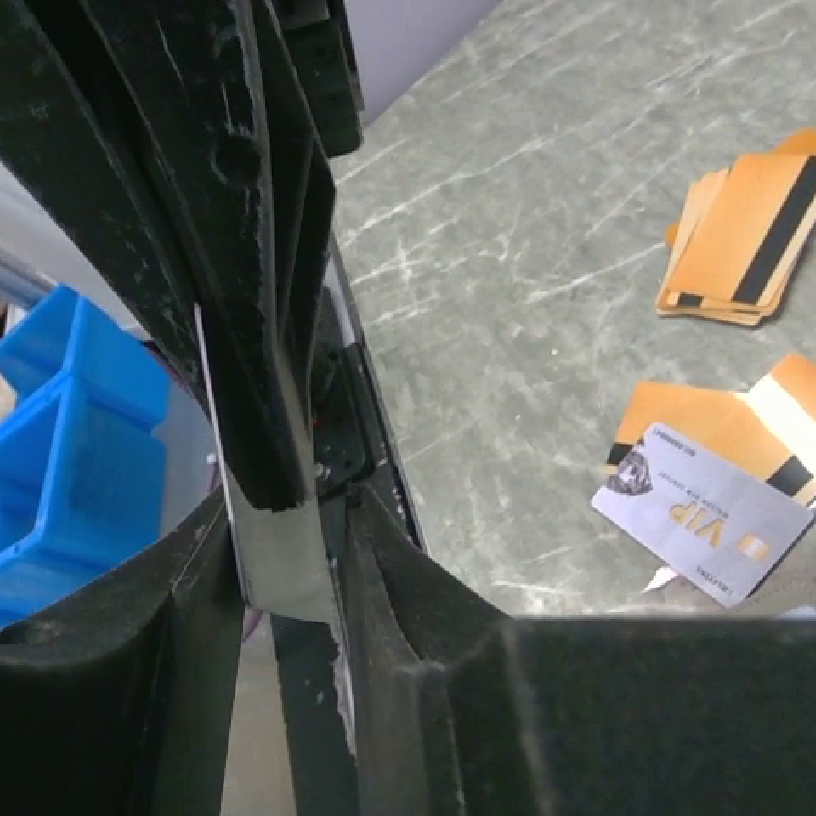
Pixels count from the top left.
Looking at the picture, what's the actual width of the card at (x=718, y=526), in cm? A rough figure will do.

approx. 5 centimetres

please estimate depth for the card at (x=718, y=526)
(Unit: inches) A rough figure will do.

approx. 13 inches

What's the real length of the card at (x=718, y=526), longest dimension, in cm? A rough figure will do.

approx. 8 centimetres

